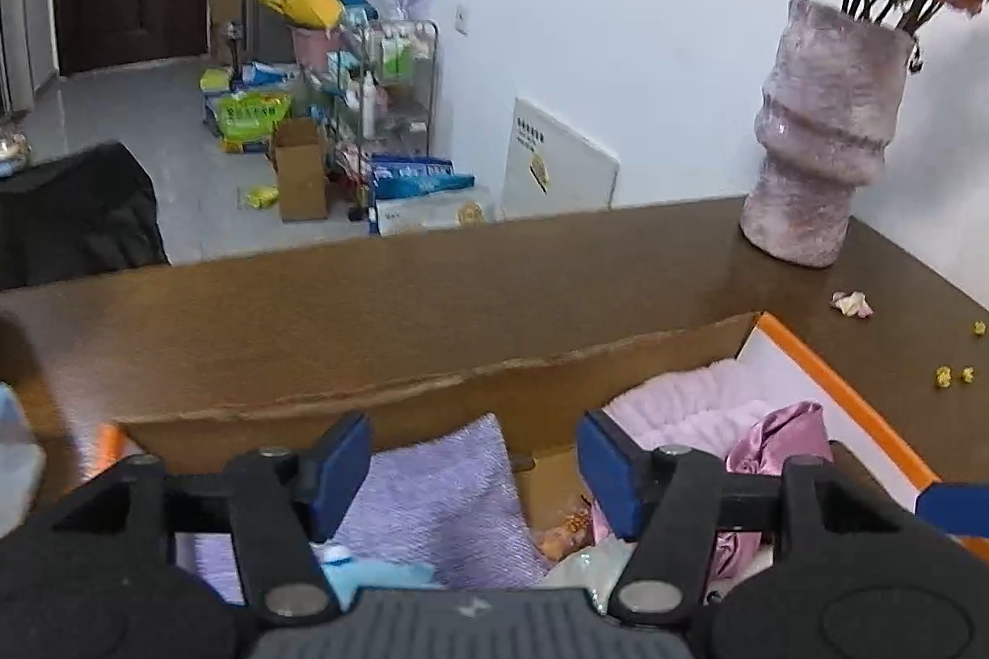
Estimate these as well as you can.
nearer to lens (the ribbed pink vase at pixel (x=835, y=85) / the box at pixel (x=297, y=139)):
The ribbed pink vase
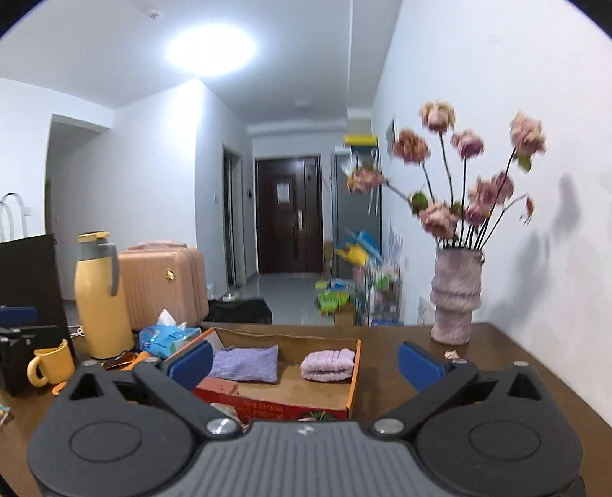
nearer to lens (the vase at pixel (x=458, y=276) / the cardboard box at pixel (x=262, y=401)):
The cardboard box
